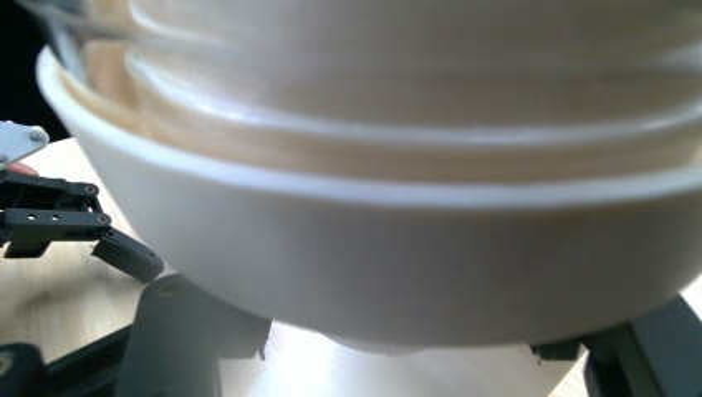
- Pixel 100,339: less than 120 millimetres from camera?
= nope
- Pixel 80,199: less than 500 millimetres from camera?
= yep
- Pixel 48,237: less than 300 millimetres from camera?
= yep
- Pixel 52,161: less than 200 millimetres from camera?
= nope
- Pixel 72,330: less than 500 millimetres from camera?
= yep
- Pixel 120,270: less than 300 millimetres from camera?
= yep
